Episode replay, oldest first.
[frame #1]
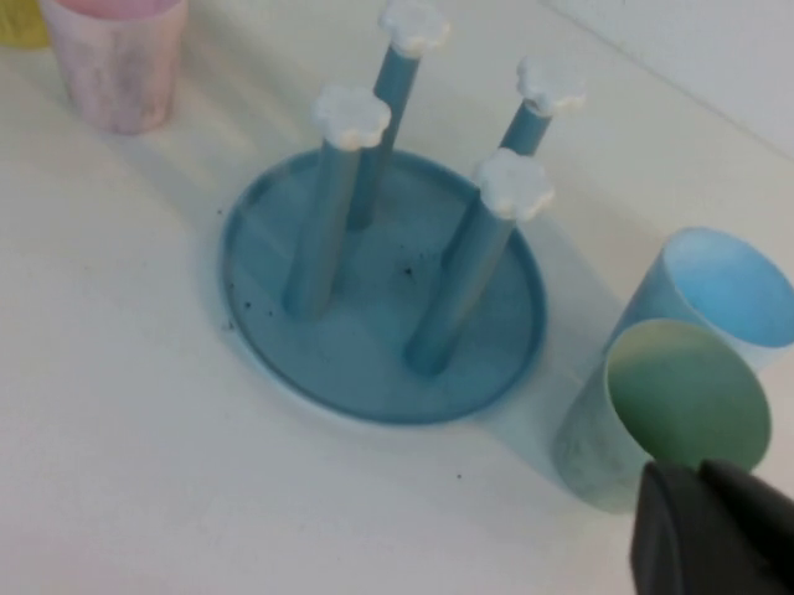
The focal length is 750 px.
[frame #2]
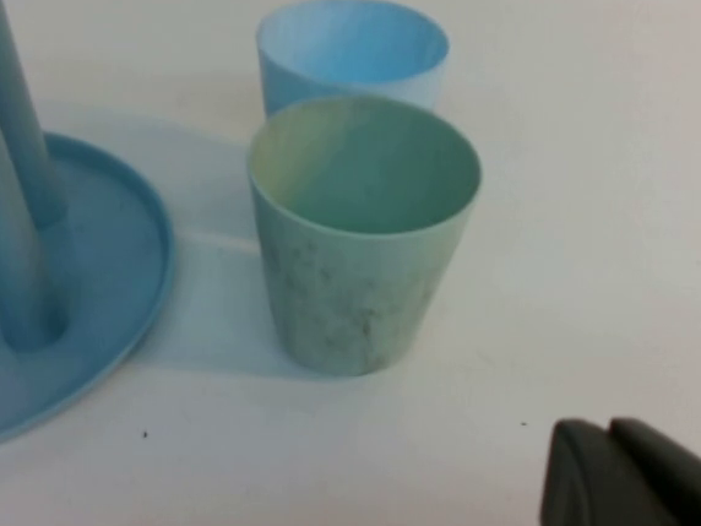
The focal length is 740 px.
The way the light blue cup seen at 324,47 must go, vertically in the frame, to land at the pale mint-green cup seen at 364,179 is down.
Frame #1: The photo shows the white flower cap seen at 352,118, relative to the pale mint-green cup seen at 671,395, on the left.
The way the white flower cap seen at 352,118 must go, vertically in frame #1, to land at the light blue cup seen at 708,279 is down.
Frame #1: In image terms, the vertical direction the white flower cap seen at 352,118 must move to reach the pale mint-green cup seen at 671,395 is down.
